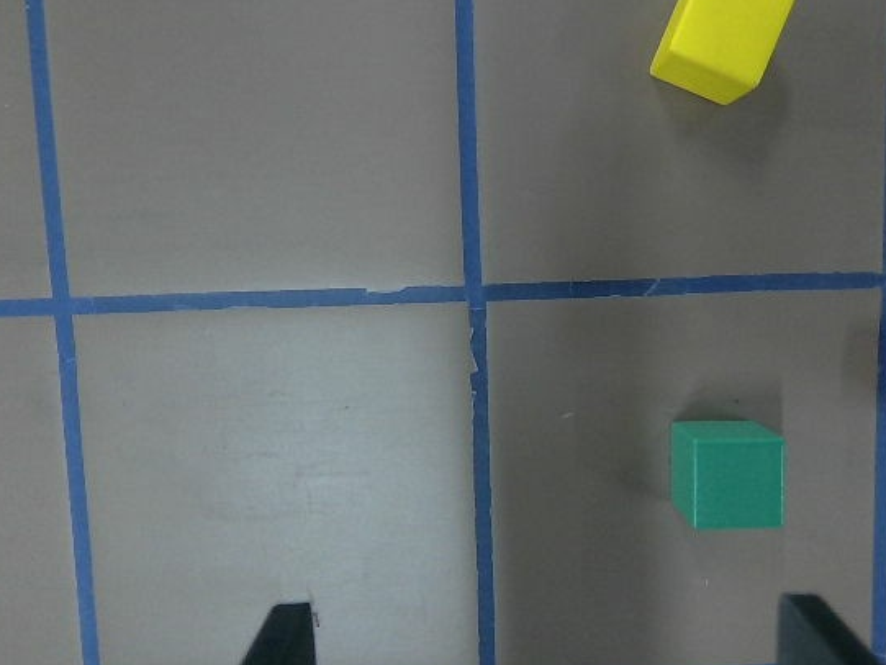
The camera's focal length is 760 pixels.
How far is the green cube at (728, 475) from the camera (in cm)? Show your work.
Actual size: about 6.1 cm
Edges: (672, 475), (783, 475)
Apparent size = 783 - 672 = 111 px
Depth = focal length * actual size / apparent size = 760 * 6.1 / 111 = 41.8 cm
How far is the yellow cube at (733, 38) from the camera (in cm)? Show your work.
Actual size: about 5.2 cm
Edges: (674, 13), (770, 54)
Apparent size = sqrt((770 - 674)^2 + (54 - 13)^2) = 104 px
Depth = focal length * actual size / apparent size = 760 * 5.2 / 104 = 38.0 cm
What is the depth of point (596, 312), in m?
0.443
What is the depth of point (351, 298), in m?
0.441
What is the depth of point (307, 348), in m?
0.444
